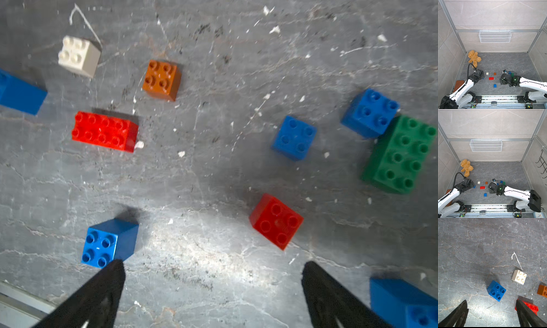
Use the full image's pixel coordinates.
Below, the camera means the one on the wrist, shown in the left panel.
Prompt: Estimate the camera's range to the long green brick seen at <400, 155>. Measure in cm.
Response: Seen from the camera, the long green brick seen at <400, 155> lies at a depth of 16.9 cm.

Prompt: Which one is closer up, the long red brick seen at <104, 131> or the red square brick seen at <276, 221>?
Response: Out of the long red brick seen at <104, 131> and the red square brick seen at <276, 221>, closest to the camera is the red square brick.

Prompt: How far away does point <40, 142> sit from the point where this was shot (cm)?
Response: Point <40, 142> is at a depth of 22.5 cm.

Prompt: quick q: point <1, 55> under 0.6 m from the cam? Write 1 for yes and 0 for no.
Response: 1

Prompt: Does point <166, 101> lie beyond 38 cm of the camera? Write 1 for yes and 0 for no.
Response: 0

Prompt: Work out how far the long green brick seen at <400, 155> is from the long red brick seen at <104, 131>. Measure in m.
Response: A string stretched from the long green brick seen at <400, 155> to the long red brick seen at <104, 131> would measure 0.290 m.

